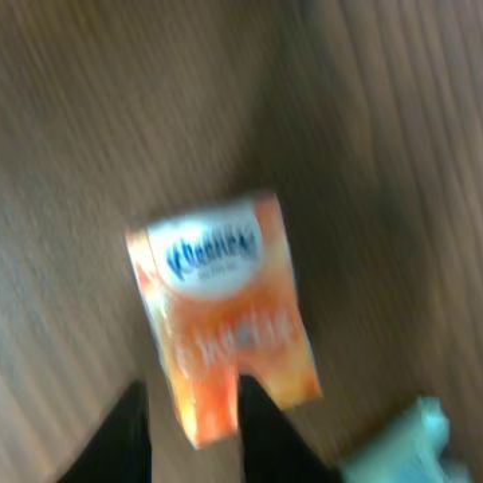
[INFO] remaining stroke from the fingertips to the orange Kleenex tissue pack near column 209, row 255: 51 millimetres
